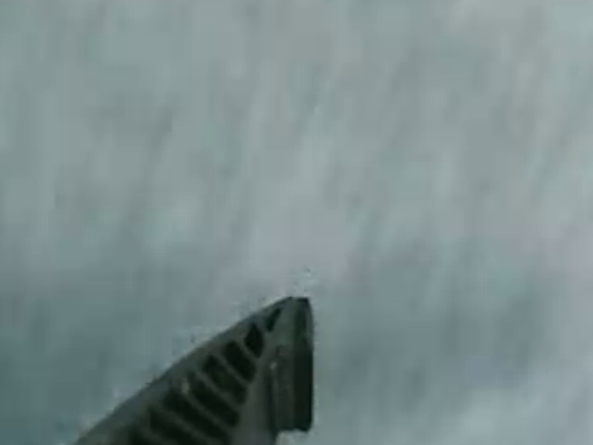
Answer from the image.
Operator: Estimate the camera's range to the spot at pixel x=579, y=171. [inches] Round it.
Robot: ~6 in
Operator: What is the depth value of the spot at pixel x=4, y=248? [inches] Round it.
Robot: ~6 in
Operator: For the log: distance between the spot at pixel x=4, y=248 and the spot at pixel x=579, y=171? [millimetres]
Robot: ~104 mm
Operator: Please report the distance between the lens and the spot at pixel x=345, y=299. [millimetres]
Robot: ~149 mm
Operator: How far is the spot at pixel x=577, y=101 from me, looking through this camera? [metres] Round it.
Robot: ~0.16 m
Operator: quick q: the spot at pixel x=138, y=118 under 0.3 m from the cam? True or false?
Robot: true
